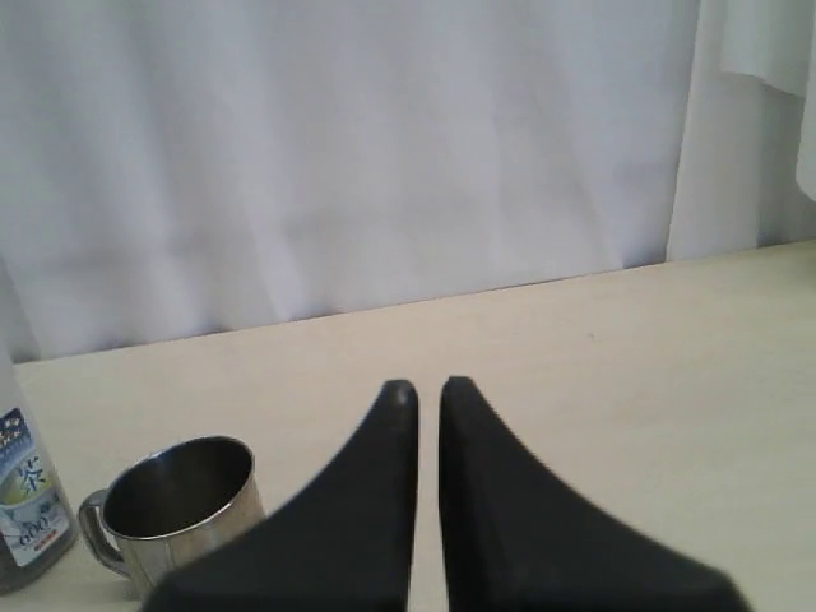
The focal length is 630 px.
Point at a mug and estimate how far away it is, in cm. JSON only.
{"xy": [188, 497], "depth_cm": 39.3}
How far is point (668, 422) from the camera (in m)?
0.465
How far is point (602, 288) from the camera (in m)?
0.686
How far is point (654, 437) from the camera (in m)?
0.452
